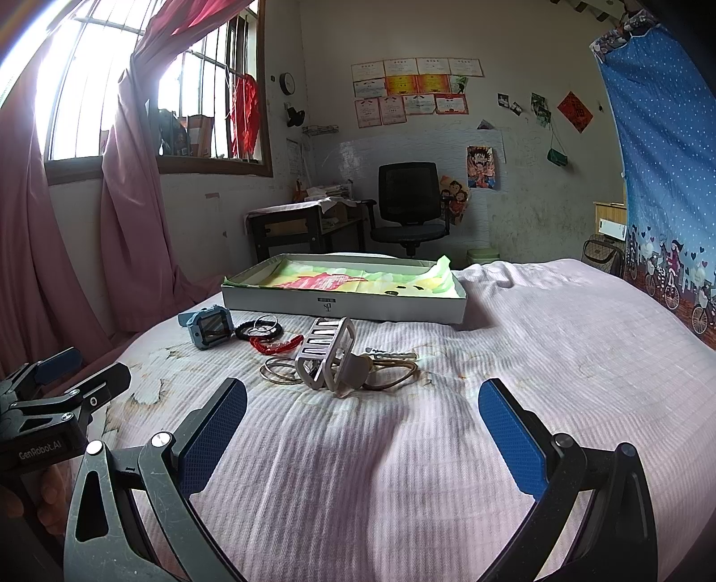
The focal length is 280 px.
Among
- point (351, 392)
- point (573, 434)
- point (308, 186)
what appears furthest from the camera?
point (308, 186)

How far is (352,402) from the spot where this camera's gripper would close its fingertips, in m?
0.073

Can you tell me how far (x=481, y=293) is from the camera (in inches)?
18.59

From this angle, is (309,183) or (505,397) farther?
(309,183)

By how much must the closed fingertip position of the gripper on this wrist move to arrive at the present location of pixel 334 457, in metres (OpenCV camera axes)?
(-0.016, 0.054, 0.013)

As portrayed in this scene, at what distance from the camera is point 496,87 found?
1.616 metres

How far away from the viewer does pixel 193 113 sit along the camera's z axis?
2.974ft

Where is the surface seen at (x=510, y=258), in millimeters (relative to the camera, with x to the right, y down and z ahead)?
(1324, -381, 2139)

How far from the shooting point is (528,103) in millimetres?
1595

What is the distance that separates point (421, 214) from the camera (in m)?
1.924

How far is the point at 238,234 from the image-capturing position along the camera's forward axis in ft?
3.959

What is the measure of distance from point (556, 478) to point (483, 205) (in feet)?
7.837

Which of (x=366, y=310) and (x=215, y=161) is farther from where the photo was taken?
(x=215, y=161)

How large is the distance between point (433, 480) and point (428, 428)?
42mm

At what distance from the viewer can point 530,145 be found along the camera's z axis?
1747mm

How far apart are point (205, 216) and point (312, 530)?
3.849 feet

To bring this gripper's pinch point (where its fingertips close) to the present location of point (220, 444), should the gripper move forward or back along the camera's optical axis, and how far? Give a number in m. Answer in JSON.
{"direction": "back", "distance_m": 0.051}

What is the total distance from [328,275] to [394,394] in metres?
0.359

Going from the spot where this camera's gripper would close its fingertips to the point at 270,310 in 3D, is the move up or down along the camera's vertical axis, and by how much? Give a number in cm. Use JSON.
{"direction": "up", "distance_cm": 2.6}

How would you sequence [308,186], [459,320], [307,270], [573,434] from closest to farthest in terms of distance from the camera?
[573,434], [459,320], [307,270], [308,186]

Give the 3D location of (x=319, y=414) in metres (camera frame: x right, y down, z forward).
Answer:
(-0.027, 0.075, 0.172)

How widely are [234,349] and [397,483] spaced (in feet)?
0.682

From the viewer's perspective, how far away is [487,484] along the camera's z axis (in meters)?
0.121

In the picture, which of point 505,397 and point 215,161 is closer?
point 505,397

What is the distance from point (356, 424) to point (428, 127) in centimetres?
239.0

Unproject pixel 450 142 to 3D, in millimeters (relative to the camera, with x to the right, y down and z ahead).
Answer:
(750, -1325, 1918)

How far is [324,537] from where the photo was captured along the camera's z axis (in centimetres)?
9.9
